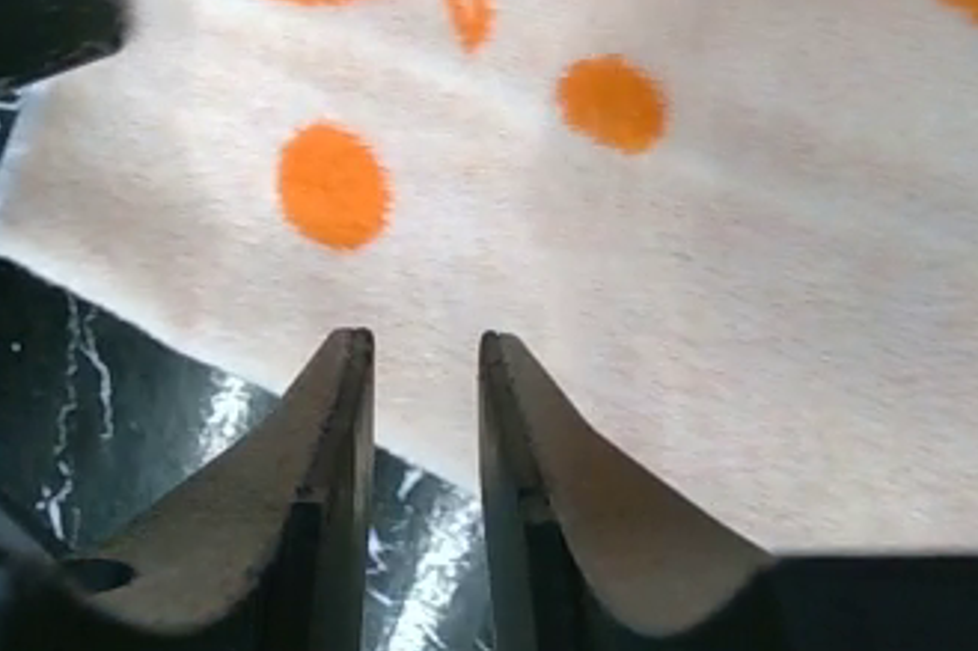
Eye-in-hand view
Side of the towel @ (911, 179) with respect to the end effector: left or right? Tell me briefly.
The answer is right.
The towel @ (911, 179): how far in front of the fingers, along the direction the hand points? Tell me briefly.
2.6 cm more.
